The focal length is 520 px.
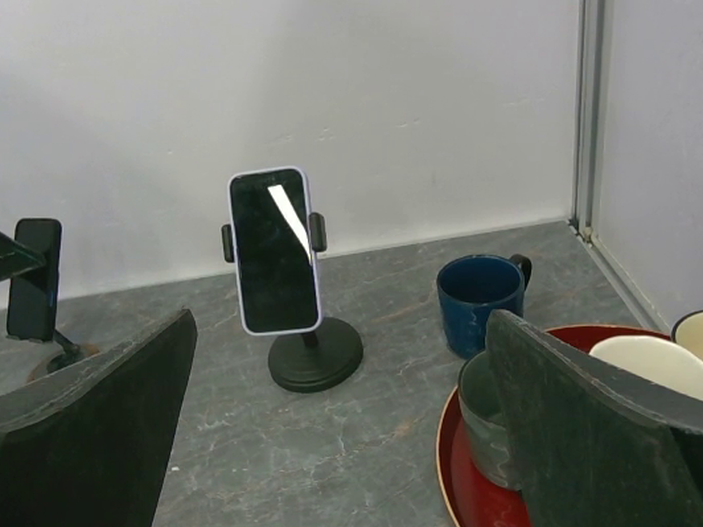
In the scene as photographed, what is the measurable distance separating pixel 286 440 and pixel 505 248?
1.310 feet

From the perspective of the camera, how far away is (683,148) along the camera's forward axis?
1.680 feet

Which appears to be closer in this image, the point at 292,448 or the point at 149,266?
the point at 292,448

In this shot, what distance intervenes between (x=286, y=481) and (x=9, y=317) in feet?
1.37

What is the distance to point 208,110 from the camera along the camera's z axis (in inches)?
27.86

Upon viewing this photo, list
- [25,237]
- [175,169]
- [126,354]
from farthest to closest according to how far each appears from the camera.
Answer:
1. [175,169]
2. [25,237]
3. [126,354]

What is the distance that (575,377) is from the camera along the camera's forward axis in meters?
0.09

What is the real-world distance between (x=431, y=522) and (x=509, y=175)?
1.670 feet

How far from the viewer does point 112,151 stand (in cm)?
73.9

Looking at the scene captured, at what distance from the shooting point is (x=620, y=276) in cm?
66.9

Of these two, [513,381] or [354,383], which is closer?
[513,381]

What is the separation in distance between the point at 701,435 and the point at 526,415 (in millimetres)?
58

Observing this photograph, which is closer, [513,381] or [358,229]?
[513,381]

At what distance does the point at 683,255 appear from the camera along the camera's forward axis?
1.783 feet

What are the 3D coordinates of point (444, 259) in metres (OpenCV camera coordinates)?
(0.131, -0.006, 0.730)

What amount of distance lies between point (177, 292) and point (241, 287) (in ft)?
1.18

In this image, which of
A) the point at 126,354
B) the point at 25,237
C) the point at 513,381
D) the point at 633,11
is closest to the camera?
the point at 126,354

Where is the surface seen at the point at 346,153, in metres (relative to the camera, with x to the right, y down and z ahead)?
(-0.007, -0.159, 0.743)

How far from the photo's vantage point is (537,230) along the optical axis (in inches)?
29.41

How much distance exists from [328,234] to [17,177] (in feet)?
1.56

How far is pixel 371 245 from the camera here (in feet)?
2.69

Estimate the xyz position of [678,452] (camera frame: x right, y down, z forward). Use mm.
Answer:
(41, 24, 66)

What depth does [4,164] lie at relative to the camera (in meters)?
0.75
